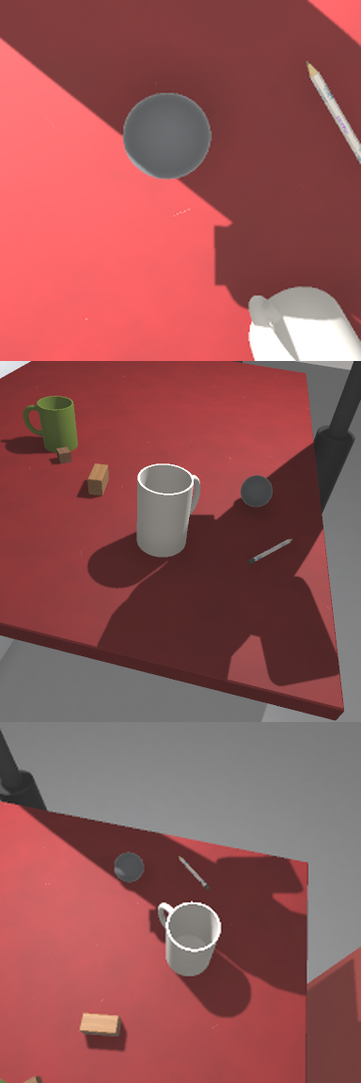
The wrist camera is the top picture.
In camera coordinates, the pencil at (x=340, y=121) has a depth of 48 cm.
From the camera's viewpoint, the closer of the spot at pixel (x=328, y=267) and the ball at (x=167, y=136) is the ball at (x=167, y=136).
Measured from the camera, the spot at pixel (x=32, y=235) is 50 cm away.
